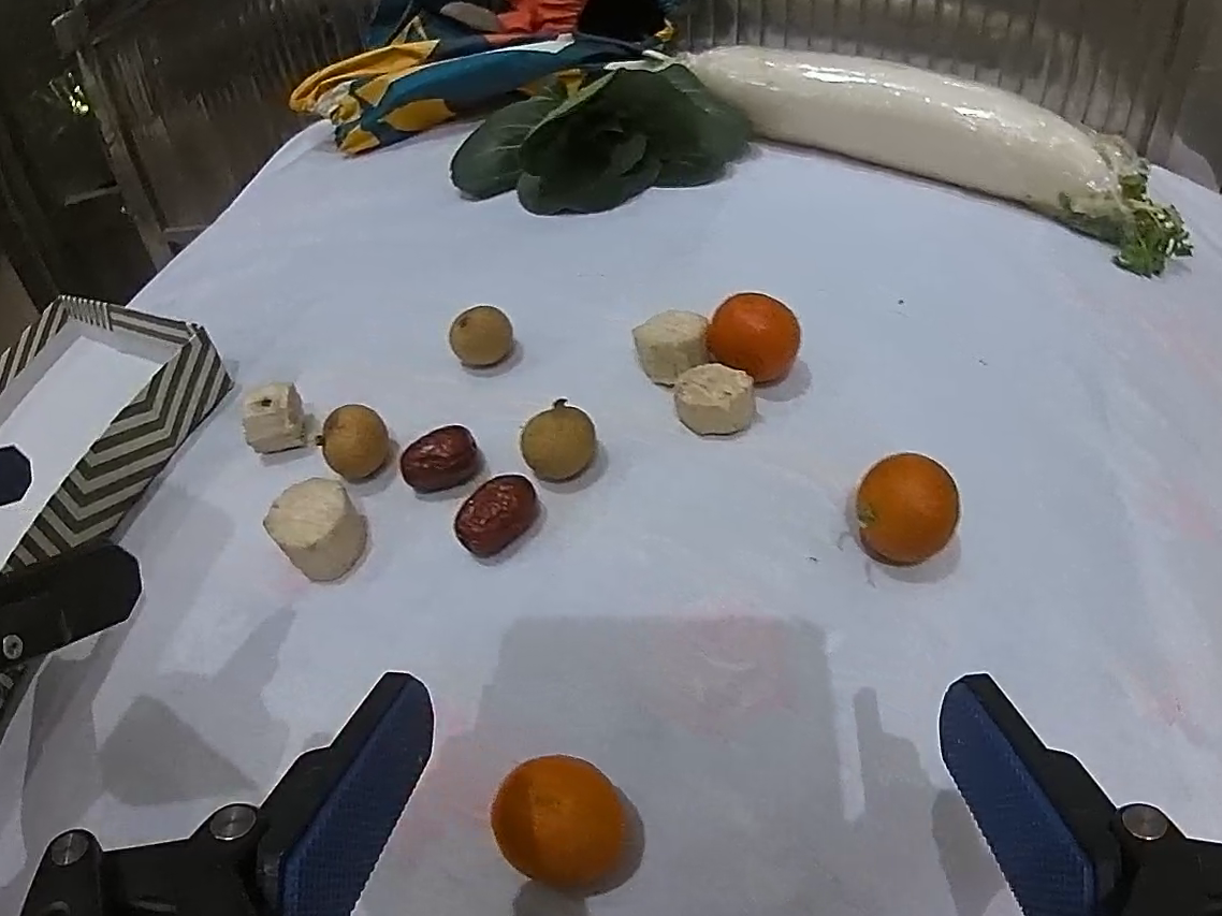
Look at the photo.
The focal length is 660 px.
(1) To crop away whatever lies beyond the small orange at 756,331, on the side opposite the large orange at 559,820, which edge of the image would you trim, right or left?
Solution: right
(2) Which would a lidar pulse from the camera bounce back from later: the small orange at 756,331 or the large orange at 559,820?
Solution: the small orange
(3) To crop away whatever lies beyond the small orange at 756,331, on the side opposite the large orange at 559,820, which edge of the image would you trim, left or right?
Solution: right
